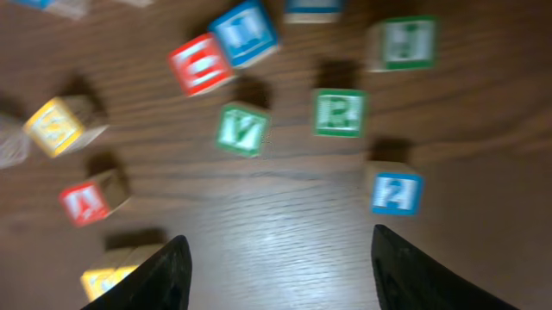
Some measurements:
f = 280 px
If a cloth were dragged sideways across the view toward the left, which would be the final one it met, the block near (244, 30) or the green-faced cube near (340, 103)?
The block
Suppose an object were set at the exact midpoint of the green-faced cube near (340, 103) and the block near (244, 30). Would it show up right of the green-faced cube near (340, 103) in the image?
No
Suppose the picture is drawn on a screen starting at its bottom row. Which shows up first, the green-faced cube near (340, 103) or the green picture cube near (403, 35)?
The green-faced cube
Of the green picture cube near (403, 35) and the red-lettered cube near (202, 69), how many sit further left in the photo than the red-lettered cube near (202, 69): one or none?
None
